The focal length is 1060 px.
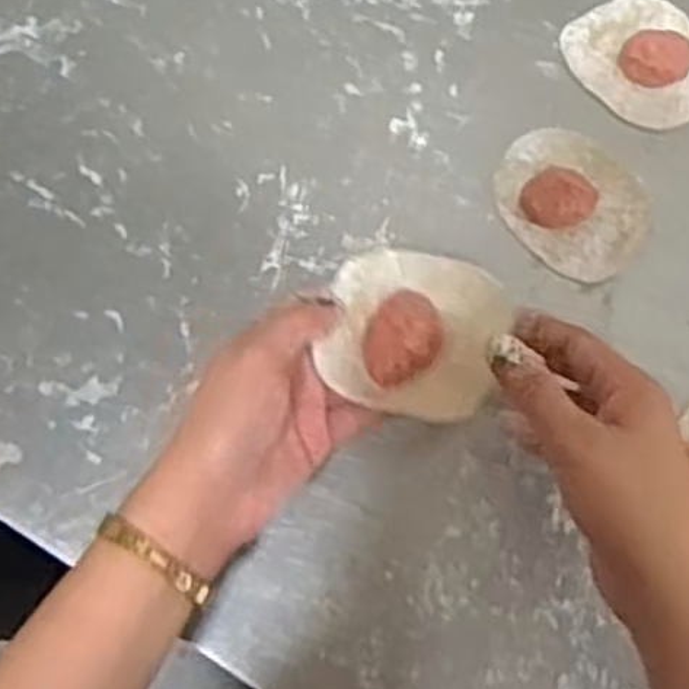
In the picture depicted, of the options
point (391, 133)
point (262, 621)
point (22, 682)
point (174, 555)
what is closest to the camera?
point (22, 682)

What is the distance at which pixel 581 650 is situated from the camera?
51.4 cm

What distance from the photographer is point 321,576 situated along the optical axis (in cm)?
52.3

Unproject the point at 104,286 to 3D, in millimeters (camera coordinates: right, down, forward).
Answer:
(-126, -32, 557)

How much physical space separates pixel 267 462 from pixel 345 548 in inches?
3.56

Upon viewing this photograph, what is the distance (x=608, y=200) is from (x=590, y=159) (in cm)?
2.4

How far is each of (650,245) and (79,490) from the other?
31.6 cm

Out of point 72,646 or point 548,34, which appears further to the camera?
point 548,34

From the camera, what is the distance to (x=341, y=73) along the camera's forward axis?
58.1cm

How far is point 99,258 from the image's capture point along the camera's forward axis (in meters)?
0.560

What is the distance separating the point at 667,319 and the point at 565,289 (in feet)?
0.178

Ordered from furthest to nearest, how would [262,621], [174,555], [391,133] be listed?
[391,133] > [262,621] > [174,555]

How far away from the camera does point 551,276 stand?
551mm

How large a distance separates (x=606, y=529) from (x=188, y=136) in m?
0.311

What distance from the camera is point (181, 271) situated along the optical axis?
559 millimetres

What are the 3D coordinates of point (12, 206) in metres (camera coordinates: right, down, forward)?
(-0.179, -0.076, 0.569)

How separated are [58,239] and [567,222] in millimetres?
268

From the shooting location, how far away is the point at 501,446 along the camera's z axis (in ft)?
1.755

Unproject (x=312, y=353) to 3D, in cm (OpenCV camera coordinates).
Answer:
(-1.4, 0.3, 48.6)

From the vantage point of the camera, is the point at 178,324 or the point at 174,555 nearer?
the point at 174,555

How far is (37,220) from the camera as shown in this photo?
0.566m

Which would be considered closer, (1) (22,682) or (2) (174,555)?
(1) (22,682)

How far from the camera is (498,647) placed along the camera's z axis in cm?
51.4
